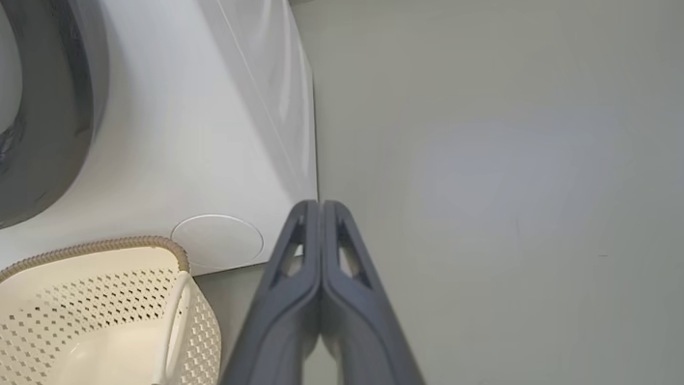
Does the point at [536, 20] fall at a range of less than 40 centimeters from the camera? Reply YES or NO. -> NO
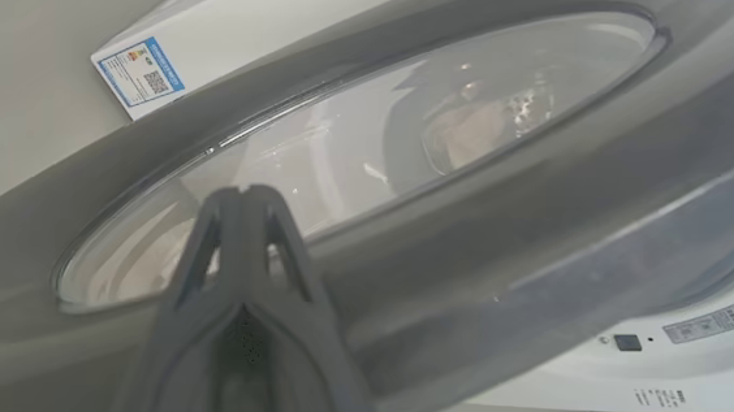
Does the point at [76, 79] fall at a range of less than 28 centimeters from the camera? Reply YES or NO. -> NO
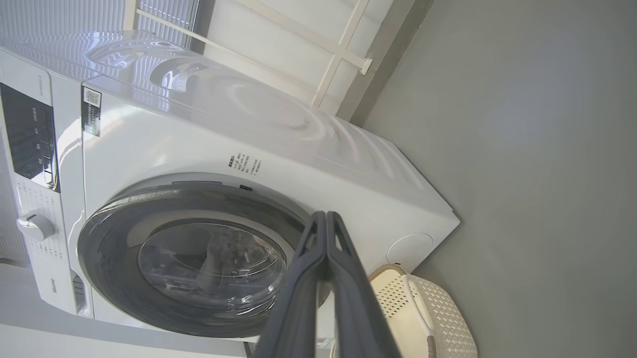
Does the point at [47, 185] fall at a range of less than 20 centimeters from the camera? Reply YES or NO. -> NO
